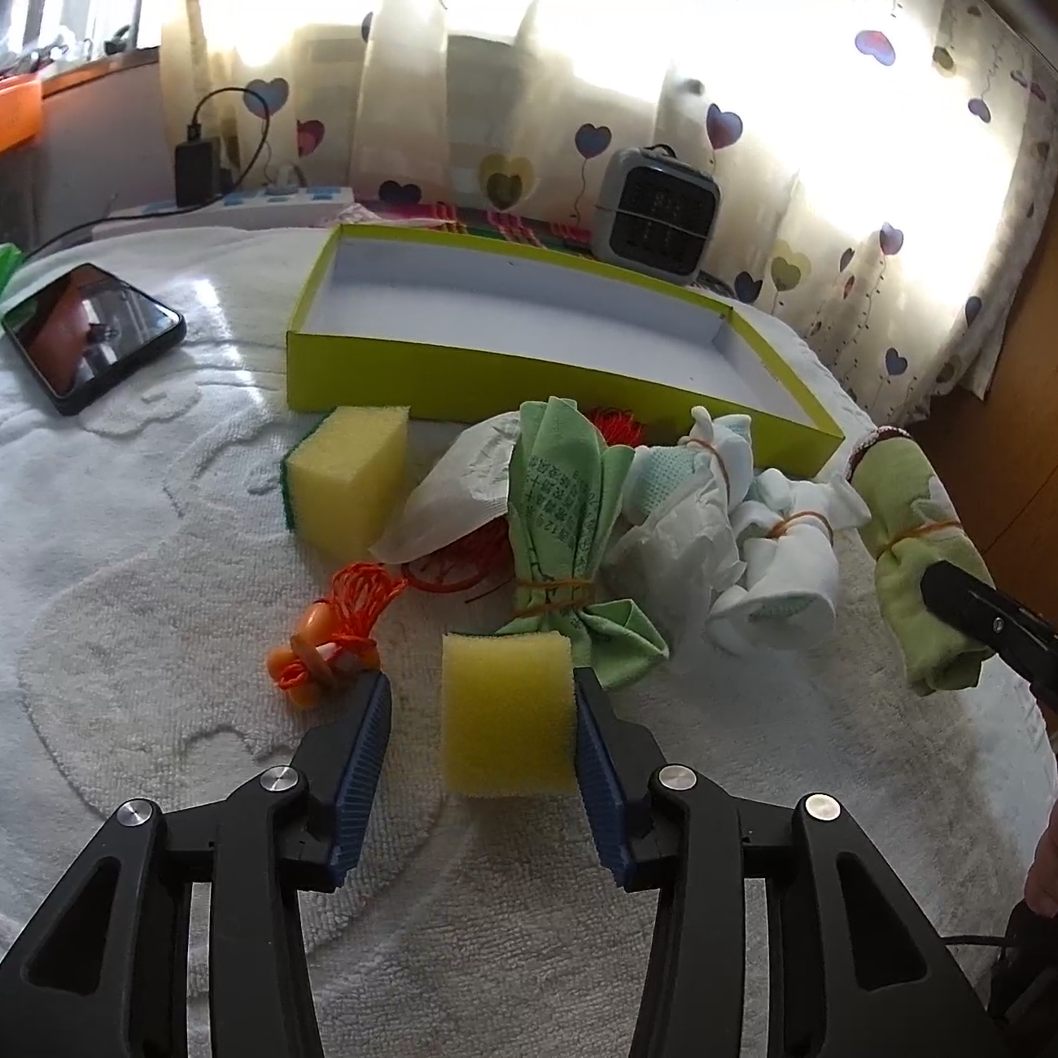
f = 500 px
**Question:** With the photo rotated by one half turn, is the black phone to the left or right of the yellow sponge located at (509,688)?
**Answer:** right

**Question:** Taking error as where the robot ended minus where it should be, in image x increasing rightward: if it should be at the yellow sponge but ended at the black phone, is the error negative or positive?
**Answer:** negative

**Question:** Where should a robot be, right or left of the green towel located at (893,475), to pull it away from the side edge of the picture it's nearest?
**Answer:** left

